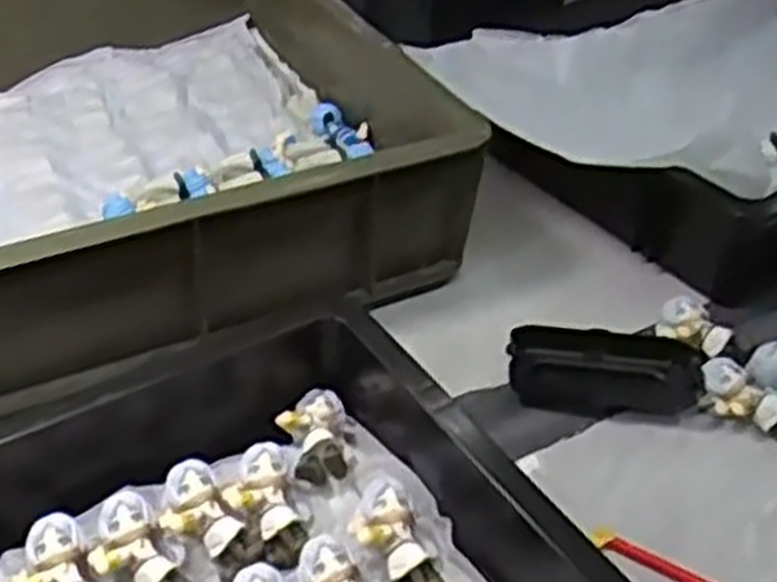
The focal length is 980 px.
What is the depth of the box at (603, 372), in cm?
60.0
